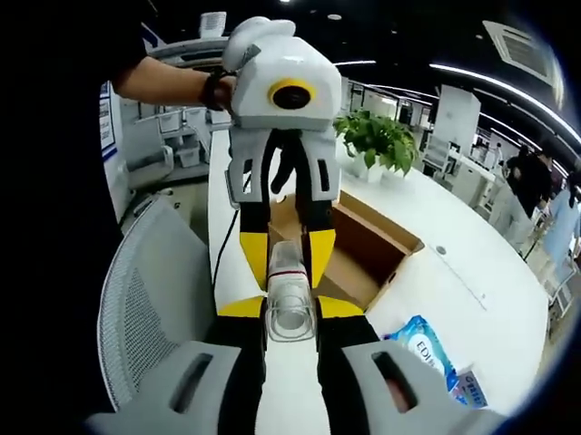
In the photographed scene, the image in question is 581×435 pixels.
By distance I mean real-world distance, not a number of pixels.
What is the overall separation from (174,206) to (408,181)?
211.3cm

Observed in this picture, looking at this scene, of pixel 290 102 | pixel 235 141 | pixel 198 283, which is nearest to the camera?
pixel 290 102

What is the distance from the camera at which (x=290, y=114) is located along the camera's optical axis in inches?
4.48

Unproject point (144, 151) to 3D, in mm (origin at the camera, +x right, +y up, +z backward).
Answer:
(-1507, 645, -1465)

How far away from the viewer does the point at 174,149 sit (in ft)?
7.00

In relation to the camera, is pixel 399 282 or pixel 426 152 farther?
pixel 426 152

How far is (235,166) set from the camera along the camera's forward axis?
0.14m

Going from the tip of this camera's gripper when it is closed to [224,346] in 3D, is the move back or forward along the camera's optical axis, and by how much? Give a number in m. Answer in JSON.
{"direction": "back", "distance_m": 0.071}

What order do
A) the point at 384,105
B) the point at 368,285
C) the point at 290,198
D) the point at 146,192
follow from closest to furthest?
1. the point at 368,285
2. the point at 290,198
3. the point at 146,192
4. the point at 384,105

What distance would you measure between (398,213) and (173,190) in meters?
2.38

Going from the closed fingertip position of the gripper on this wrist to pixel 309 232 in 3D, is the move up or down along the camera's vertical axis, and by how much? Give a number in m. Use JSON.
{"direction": "up", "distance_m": 0.042}

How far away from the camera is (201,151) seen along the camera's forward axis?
2327 millimetres

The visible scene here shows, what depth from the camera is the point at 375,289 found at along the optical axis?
0.34m

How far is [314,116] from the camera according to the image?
0.12m

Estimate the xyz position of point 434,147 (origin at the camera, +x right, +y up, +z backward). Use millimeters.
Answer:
(2396, 1127, -2404)

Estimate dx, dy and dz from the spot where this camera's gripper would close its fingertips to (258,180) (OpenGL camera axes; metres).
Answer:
(-0.035, 0.080, -0.008)

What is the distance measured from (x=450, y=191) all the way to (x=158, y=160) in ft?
13.12

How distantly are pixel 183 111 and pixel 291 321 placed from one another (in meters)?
2.53

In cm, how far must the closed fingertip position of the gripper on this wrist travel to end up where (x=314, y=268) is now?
1.9

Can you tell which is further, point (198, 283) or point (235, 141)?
point (198, 283)

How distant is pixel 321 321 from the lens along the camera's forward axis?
80mm

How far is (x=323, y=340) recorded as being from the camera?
6.8 cm

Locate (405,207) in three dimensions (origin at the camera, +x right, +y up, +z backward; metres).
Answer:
(0.420, 0.027, -0.617)

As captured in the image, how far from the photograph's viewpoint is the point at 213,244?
416 mm

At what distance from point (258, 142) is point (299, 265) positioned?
96 millimetres

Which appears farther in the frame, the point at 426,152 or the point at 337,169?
the point at 426,152

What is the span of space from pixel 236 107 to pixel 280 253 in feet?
0.37
